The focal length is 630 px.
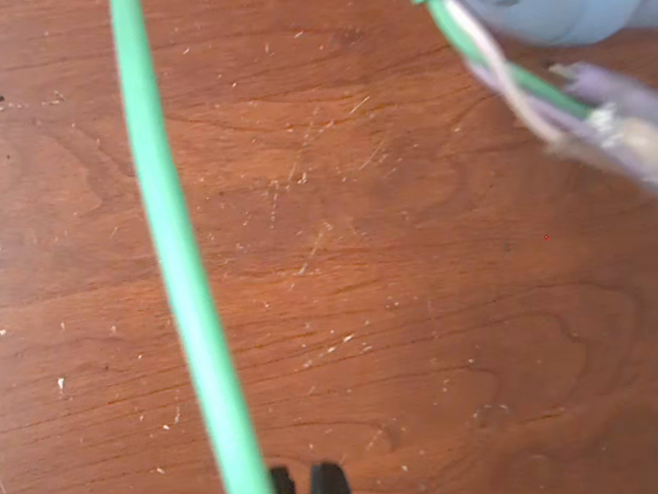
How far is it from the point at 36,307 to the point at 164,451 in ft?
0.23

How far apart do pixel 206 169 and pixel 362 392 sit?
0.351ft

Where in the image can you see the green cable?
(163,177)

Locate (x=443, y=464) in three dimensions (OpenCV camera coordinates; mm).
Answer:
(47, 83, 285)

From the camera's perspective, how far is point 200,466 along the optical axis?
260 millimetres

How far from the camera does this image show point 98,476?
9.87 inches

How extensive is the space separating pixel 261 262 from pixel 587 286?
5.83 inches

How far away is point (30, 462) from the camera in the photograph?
24.4 cm

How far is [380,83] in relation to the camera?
0.866 ft

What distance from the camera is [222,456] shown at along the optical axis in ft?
0.23

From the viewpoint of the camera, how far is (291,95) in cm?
25.5

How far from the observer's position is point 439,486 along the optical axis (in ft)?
0.94

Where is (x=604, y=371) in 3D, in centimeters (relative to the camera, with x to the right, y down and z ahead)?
(12.2, 4.9, 30.1)

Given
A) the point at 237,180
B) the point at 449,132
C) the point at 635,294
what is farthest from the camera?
the point at 635,294

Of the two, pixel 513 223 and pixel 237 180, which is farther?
pixel 513 223

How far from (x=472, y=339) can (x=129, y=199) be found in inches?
6.06

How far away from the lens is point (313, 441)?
270 mm
